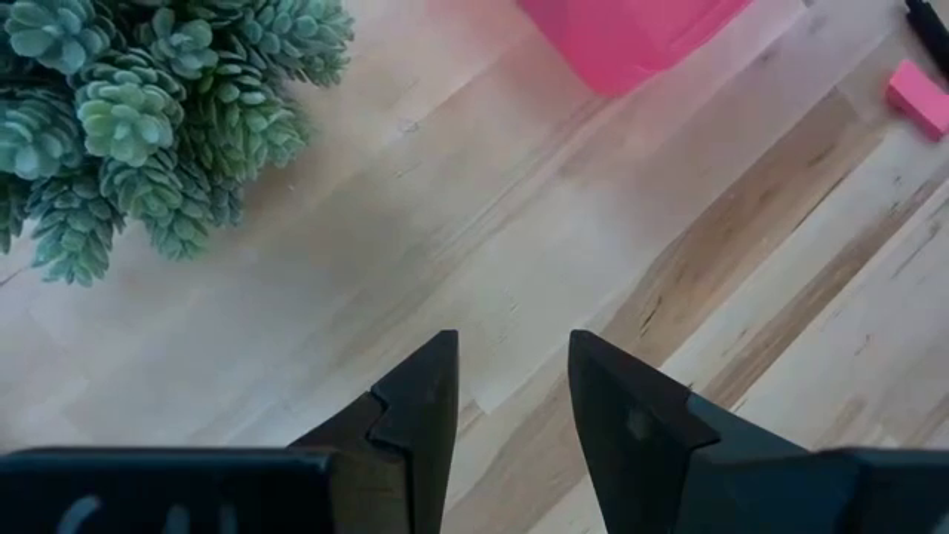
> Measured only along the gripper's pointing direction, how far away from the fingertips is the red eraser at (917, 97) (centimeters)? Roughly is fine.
Approx. 21 cm.
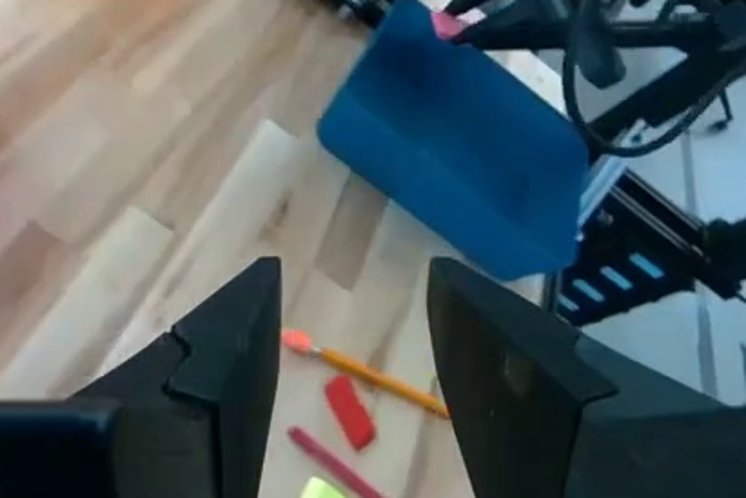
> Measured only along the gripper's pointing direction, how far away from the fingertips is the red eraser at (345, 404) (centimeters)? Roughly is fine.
Approx. 24 cm.
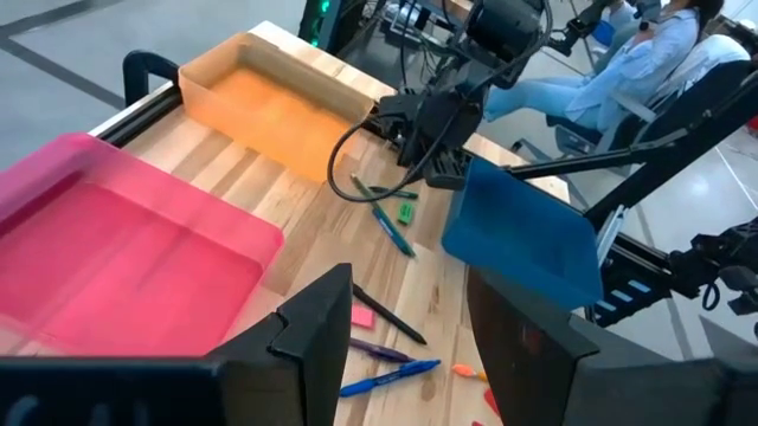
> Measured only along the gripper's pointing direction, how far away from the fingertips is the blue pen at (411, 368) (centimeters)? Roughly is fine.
Approx. 27 cm.
